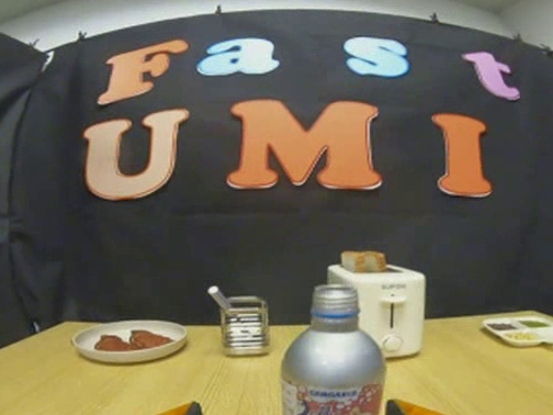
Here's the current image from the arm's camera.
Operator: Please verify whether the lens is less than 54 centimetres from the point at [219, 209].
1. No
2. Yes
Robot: 1
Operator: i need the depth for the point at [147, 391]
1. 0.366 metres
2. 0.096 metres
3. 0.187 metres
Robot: 1
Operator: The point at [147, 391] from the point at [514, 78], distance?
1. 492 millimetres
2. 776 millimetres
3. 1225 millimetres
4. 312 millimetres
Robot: 3
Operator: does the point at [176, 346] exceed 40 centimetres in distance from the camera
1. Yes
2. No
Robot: 1
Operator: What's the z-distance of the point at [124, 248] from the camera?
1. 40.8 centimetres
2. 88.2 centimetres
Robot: 2
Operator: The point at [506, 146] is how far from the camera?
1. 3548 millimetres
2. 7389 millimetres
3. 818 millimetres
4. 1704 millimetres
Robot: 3
